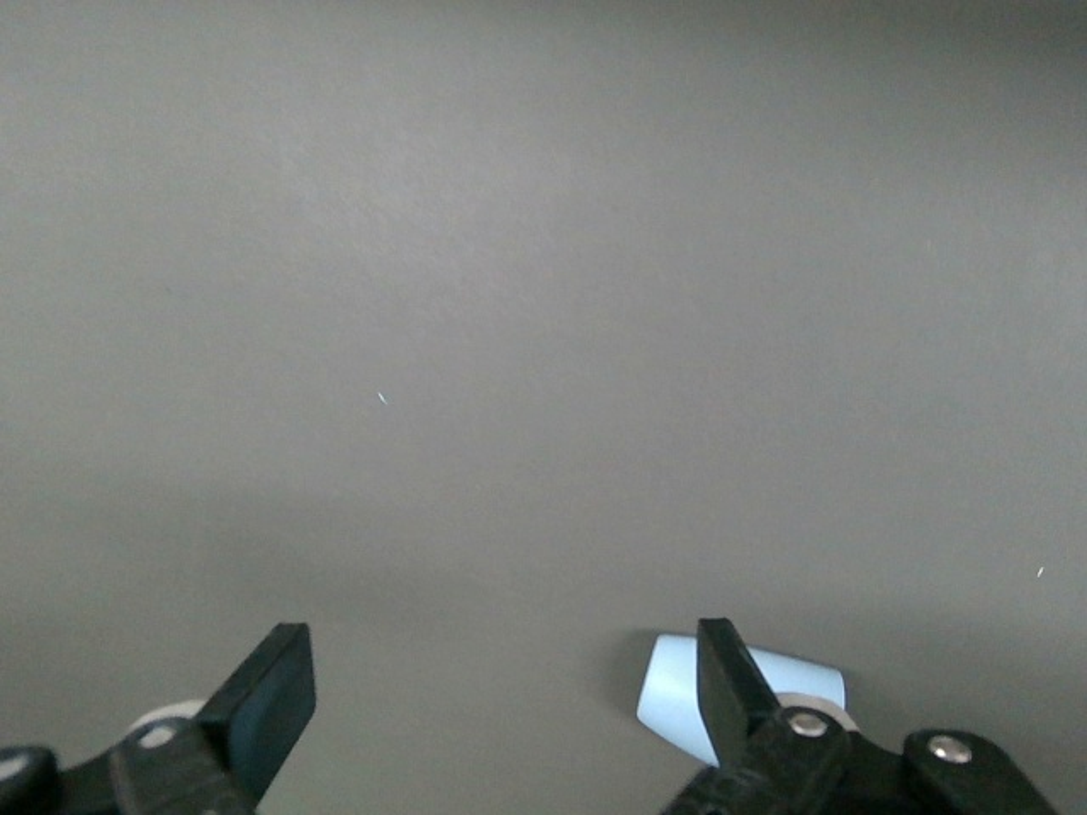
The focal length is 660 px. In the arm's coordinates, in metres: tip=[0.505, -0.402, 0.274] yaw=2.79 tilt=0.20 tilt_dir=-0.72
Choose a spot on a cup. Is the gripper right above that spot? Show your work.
Cup: at (670, 707)
Going straight down, the gripper lands at: (613, 501)
Gap right in the picture ≈ 0.036 m
Gap up in the picture ≈ -0.108 m
Picture right, in the arm's axes = (cos(yaw), sin(yaw)) = (cos(2.79), sin(2.79)) = (-0.939, 0.344)
Picture up, in the arm's axes = (-sin(yaw), cos(yaw)) = (-0.344, -0.939)
Move = gap right · picture right + gap up · picture up = 0.036 · (-0.939, 0.344) + (-0.108) · (-0.344, -0.939) = (0.003, 0.114) m
Target = tip + move = (0.505, -0.402) + (0.003, 0.114) = (0.508, -0.288) m
Length of the move = √(0.003² + 0.114²) = 0.114 m
Lined up (within 0.02 m)? 0.114 ≥ 0.02, so no
